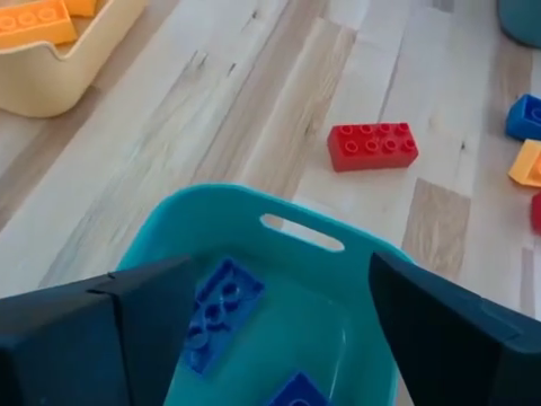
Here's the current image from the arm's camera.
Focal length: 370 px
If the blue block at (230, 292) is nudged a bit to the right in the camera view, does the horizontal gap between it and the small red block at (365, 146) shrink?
Yes.

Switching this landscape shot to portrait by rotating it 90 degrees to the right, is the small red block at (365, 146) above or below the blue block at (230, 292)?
Below.

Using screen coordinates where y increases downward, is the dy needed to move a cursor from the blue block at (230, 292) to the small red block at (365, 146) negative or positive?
Negative.

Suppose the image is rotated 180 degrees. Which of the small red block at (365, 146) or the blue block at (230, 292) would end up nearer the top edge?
The blue block.

